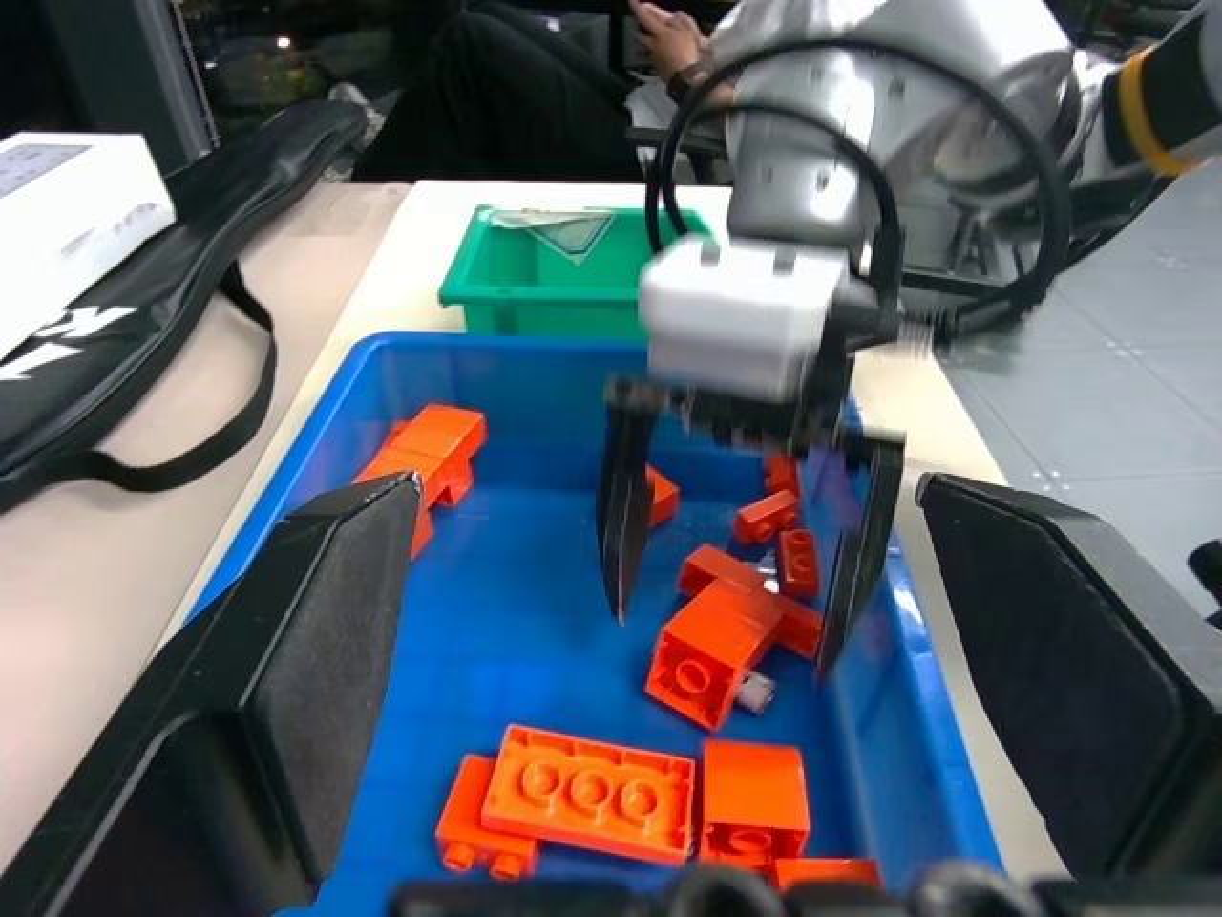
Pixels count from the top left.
the orange plastic block seen at (x=569, y=791) max extent = 6 cm
width of the orange plastic block seen at (x=569, y=791) = 3 cm
the orange plastic block seen at (x=569, y=791) depth (from camera) = 22 cm
